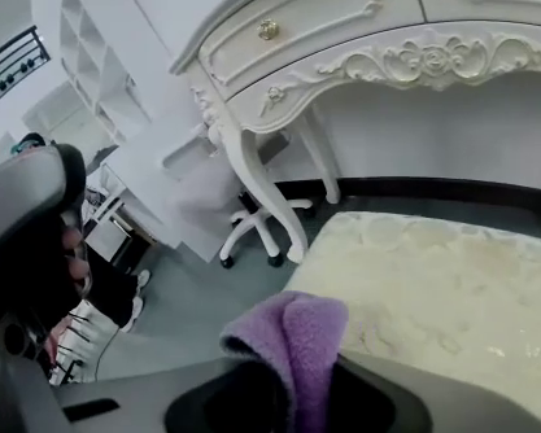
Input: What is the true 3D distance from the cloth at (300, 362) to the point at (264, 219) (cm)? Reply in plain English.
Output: Straight-line distance, the cloth at (300, 362) to the point at (264, 219): 90.4 cm.
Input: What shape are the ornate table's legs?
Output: They are curved.
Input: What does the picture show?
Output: A gripper holds a purple cloth near a cream cushioned surface, with an ornate white table, a wheeled base and part of a person in the background.
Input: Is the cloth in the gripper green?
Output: No, the cloth in the gripper is purple.
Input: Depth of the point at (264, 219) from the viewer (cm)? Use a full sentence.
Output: From the lens, the point at (264, 219) is about 97.0 cm away.
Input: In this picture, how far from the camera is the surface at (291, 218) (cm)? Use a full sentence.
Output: As far as I can tell, the surface at (291, 218) is 65.7 cm from the camera.
